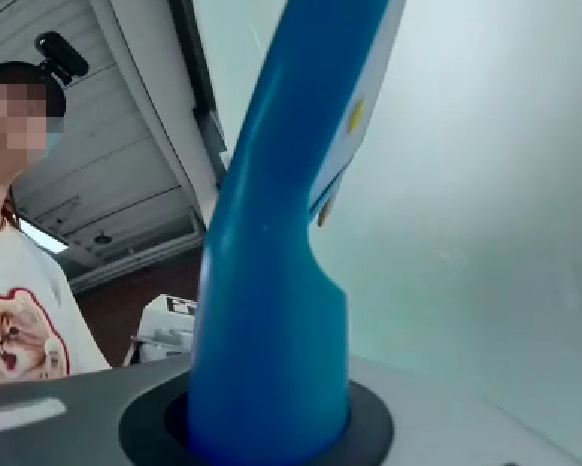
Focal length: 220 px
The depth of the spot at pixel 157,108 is 130 cm.
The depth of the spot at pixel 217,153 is 125 cm.
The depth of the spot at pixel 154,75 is 109 cm.
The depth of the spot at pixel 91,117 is 124 cm.
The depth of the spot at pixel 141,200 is 229 cm.
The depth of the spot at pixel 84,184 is 165 cm.
